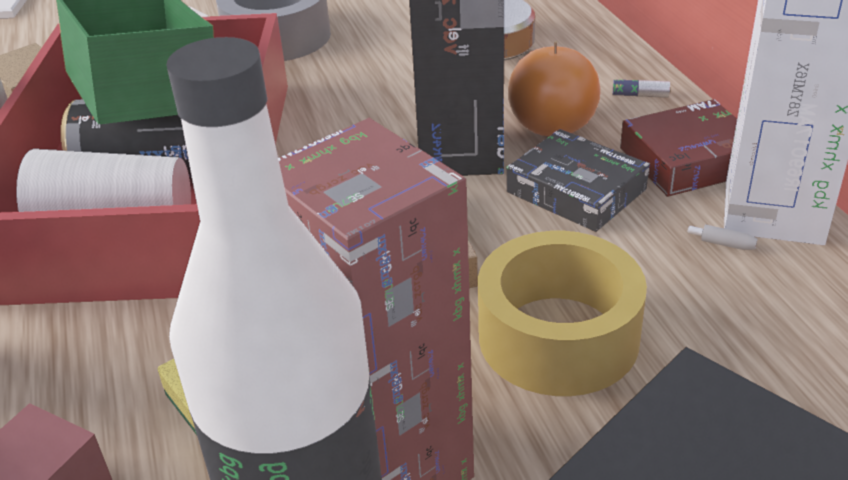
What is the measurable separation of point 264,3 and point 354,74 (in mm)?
159

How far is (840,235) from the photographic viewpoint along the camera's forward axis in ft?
2.298

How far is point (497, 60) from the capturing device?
0.719m

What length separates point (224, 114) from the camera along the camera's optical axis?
0.309m

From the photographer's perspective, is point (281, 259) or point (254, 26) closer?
point (281, 259)

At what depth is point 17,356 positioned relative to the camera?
64.3 centimetres

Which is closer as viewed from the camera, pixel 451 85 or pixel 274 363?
pixel 274 363

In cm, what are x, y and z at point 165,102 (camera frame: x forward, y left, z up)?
(72.2, 19.4, 10.3)

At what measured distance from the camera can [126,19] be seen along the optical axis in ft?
2.719

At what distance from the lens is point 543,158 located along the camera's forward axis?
0.753m

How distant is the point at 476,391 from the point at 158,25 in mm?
458

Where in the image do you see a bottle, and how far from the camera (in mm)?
(261, 296), 345 mm

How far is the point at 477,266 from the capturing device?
663mm

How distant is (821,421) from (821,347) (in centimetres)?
10.9

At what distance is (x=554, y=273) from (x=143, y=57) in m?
0.335

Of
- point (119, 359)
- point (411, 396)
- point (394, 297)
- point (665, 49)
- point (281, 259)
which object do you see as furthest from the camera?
point (665, 49)

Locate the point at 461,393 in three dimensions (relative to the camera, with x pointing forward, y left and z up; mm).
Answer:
(497, -19, -79)

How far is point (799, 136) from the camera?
646 millimetres

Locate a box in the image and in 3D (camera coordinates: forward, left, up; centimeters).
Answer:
(399,285), at (42.4, 1.1, -2.0)
